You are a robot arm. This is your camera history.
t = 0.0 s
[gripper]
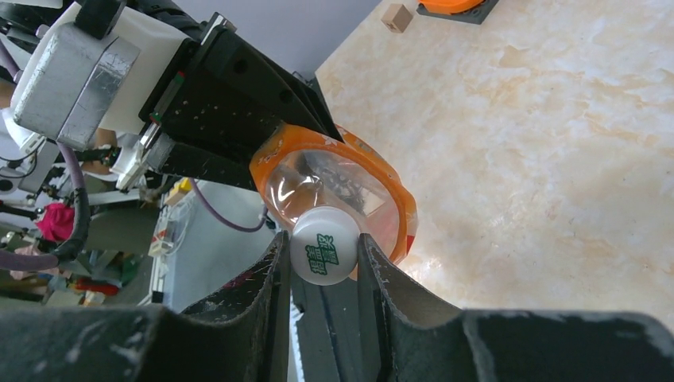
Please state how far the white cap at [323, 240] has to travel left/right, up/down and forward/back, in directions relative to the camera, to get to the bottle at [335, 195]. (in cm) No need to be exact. 0 cm to the right / 2 cm up / 4 cm forward
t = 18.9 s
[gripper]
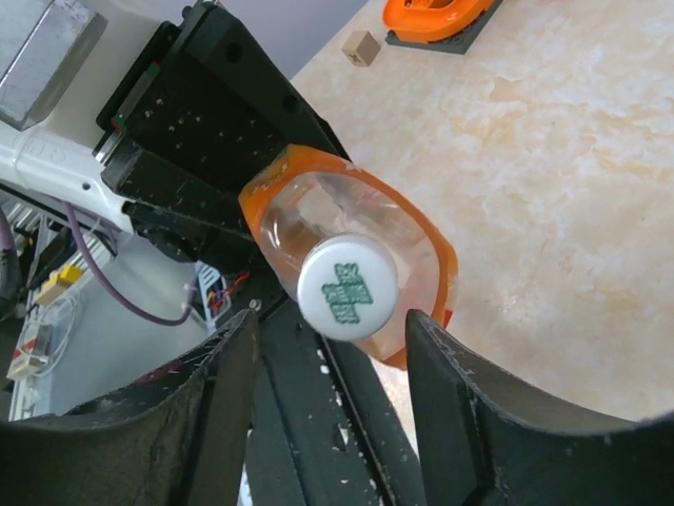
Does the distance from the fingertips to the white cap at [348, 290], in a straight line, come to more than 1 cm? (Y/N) Y
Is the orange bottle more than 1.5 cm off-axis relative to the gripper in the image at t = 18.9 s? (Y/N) Y
